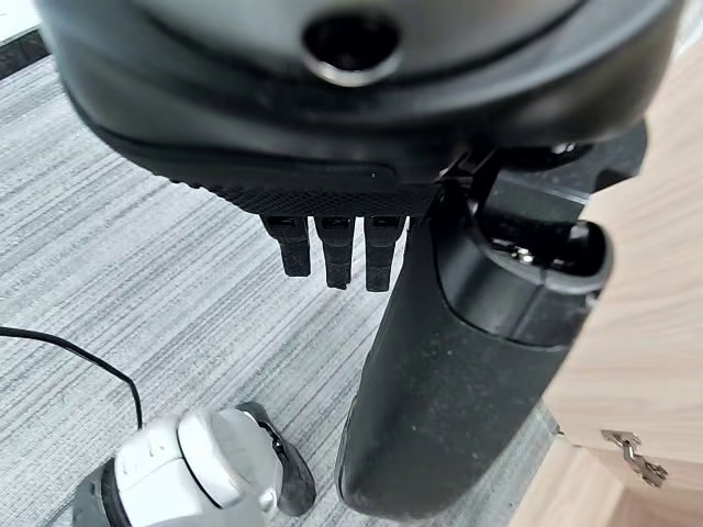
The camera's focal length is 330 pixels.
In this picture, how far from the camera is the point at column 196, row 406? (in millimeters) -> It's 492 millimeters away.
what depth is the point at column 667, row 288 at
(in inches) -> About 12.3 inches from the camera.
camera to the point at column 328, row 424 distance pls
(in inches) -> Close to 20.2 inches.
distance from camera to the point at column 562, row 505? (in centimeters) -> Estimated at 49.4 centimeters.
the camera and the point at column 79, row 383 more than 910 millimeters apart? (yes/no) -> No
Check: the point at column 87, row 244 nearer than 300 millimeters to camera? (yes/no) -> No
